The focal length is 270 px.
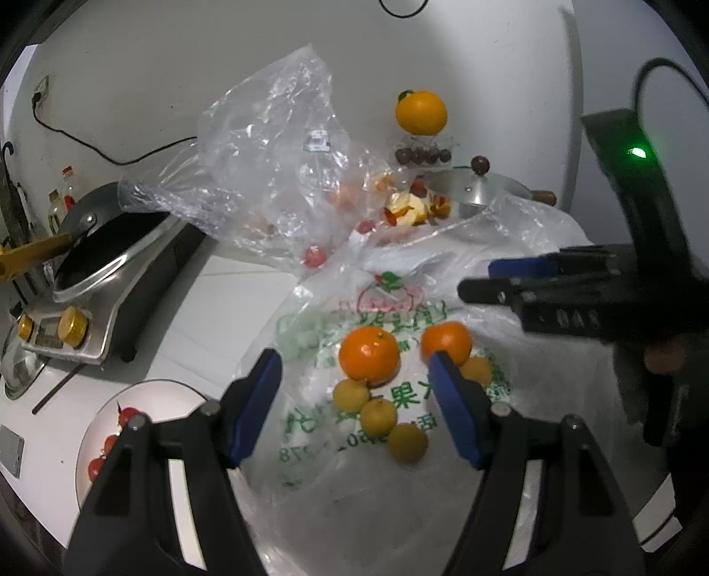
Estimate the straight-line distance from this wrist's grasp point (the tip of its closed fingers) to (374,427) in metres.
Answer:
0.063

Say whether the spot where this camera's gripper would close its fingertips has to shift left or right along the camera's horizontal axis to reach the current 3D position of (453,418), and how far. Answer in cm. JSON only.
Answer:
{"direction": "right", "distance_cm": 3.6}

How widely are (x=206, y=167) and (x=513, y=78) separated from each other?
0.721 m

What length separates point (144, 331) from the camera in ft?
0.885

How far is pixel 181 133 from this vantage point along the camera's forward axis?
0.448 m

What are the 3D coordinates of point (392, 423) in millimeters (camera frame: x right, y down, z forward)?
(26, 89, 159)

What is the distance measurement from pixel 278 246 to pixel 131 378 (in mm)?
243

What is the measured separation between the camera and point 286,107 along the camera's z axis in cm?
25.4

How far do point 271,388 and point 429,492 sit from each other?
12.2 centimetres

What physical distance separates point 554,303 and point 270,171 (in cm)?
29.2

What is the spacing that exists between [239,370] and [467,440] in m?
0.181

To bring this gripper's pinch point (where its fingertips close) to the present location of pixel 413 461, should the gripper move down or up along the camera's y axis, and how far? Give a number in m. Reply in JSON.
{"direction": "down", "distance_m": 0.073}

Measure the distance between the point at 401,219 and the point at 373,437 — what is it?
290 millimetres

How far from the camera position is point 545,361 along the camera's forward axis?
189mm

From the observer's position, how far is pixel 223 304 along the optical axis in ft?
0.980

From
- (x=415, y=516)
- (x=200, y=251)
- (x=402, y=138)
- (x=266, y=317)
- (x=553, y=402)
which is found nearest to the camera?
(x=415, y=516)

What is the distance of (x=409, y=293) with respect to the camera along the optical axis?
237mm

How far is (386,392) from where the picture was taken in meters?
0.194

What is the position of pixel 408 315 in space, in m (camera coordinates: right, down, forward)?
(0.049, 0.026, 0.237)

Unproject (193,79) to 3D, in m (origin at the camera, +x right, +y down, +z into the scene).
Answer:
(-0.344, -0.445, 0.381)

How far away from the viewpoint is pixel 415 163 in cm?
46.8

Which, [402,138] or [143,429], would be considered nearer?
[143,429]

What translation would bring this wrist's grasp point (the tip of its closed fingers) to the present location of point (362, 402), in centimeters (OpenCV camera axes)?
(0.6, 4.4, 4.2)

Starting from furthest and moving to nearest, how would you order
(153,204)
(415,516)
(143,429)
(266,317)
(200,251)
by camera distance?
(200,251) → (153,204) → (266,317) → (415,516) → (143,429)

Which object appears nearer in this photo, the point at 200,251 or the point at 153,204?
the point at 153,204

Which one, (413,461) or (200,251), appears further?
(200,251)

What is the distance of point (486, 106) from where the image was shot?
19.52 inches
